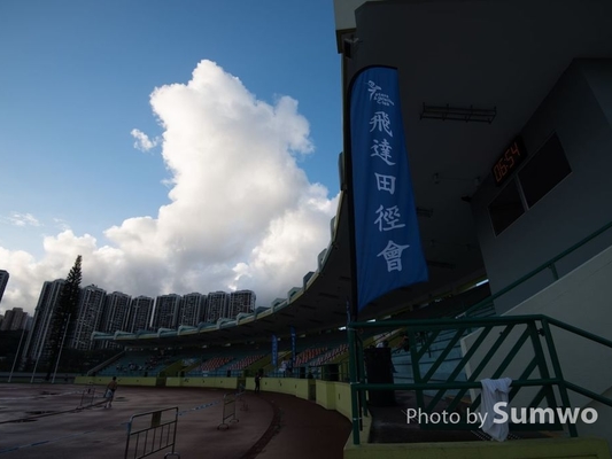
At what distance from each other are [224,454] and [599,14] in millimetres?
11047

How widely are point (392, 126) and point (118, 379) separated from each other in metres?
57.4

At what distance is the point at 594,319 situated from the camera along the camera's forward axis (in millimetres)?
3853

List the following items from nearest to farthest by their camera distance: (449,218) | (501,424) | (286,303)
(501,424) < (449,218) < (286,303)

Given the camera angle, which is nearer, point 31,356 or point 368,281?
point 368,281

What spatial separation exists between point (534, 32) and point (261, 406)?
18.0 m

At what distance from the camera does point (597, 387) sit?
3.58 m

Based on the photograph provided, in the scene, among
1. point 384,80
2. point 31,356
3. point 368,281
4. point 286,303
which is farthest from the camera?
point 31,356

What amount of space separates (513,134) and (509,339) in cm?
597

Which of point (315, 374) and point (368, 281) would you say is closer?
point (368, 281)

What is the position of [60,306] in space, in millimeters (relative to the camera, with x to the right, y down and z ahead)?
(-44325, 14062, 58037)

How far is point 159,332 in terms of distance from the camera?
159ft

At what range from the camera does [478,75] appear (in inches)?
250

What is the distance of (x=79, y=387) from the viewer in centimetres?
4068

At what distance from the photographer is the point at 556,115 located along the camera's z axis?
681cm

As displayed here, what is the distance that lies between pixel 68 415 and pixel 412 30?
1879cm

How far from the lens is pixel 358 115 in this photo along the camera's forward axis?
15.3 ft

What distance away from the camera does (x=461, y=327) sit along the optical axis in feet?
9.90

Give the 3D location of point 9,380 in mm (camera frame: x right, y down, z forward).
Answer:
(-43675, 22364, 47771)

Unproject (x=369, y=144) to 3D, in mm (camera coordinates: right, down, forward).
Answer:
(907, -1213, 4328)

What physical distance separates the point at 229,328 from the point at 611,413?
41.1 meters

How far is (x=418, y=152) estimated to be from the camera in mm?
8533

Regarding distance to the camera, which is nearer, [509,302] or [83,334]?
[509,302]
